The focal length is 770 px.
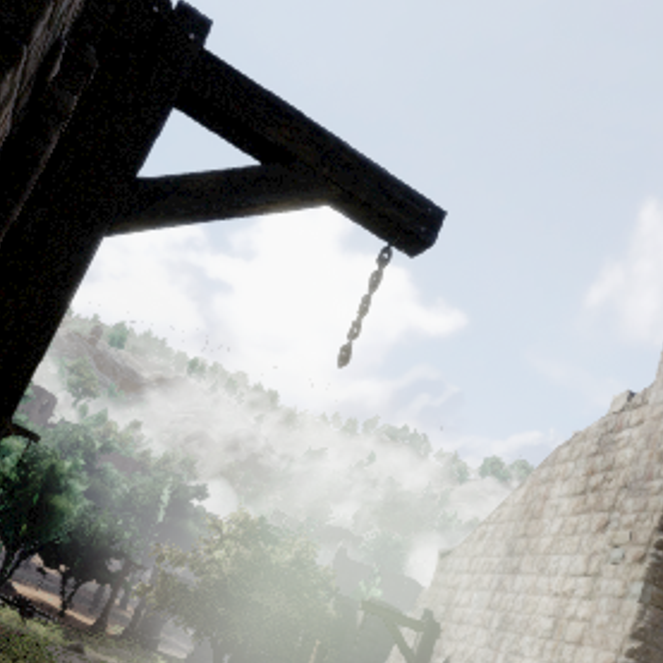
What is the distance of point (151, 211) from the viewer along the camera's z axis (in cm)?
302

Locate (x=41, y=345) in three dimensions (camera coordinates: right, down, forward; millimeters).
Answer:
(-1014, 70, 2695)

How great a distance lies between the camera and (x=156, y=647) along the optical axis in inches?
1880

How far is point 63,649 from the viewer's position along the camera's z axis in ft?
100.0

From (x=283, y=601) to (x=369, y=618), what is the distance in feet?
10.7

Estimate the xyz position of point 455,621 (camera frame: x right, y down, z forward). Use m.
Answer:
(3.38, 7.94, 19.86)

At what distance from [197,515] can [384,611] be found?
198 ft

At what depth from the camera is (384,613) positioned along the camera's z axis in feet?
44.2

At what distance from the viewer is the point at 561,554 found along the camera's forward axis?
653 inches

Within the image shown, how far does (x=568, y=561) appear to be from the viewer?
16160 mm

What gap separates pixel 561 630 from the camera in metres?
15.1

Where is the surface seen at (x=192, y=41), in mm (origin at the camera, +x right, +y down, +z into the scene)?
(-542, -1093, 3186)

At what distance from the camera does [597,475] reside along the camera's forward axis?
16.7m

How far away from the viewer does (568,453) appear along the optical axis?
60.5 ft
